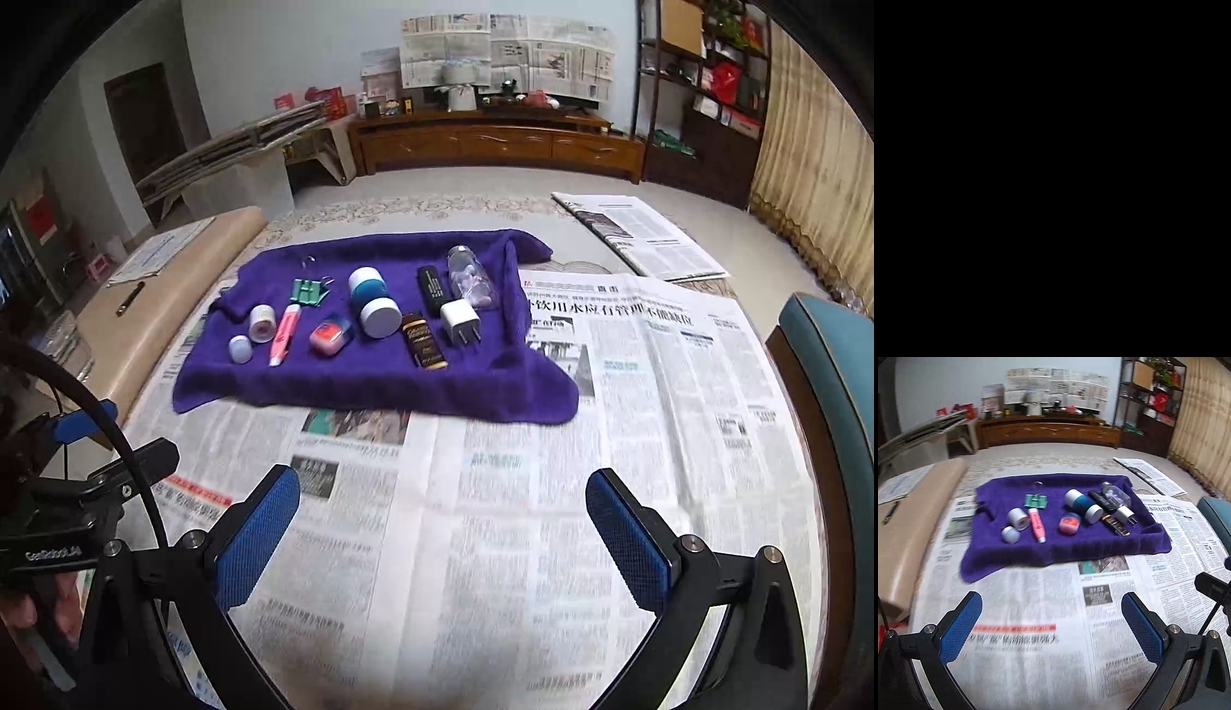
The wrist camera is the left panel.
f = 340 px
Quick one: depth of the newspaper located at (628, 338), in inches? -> 11.5 in
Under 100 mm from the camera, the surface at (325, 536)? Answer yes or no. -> no
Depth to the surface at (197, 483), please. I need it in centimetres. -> 23.1 cm
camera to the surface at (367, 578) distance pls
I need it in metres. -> 0.186 m
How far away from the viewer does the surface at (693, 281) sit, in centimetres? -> 35.1 cm
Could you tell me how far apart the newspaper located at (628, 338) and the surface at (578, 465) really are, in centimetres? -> 14.7 cm
